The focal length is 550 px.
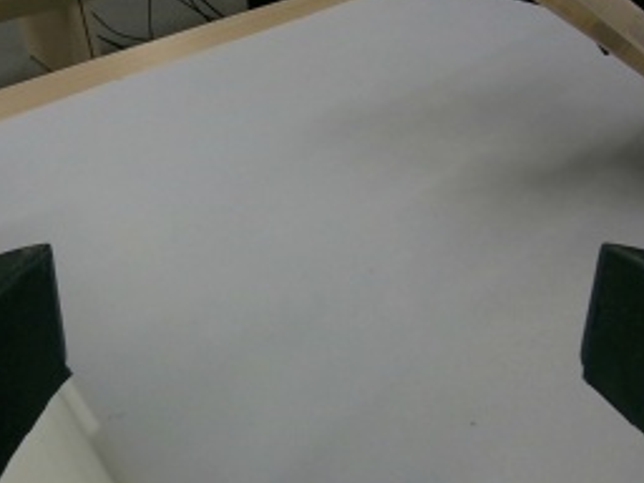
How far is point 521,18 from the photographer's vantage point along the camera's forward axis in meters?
0.543

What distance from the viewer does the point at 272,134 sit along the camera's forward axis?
0.370 metres

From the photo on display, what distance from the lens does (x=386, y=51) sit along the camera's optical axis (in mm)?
478

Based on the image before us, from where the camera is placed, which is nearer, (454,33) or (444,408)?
(444,408)

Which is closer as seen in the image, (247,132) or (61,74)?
(247,132)

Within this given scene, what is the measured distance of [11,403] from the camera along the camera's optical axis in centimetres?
7.3

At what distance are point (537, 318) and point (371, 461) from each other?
0.356 ft

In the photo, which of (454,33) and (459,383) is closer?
(459,383)

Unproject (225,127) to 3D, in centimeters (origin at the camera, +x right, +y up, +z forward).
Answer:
(-6.8, 8.0, 37.5)

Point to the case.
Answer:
[599,18]

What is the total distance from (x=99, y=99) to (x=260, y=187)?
0.552 feet

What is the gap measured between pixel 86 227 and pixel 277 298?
0.117 meters

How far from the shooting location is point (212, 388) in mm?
221

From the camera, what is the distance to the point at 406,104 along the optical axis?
0.409 meters

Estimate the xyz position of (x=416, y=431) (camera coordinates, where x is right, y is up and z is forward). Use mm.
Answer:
(35, -72, 213)

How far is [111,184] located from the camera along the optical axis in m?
0.320

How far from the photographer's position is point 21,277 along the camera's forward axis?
0.247ft

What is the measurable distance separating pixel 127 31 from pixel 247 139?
6.626 feet
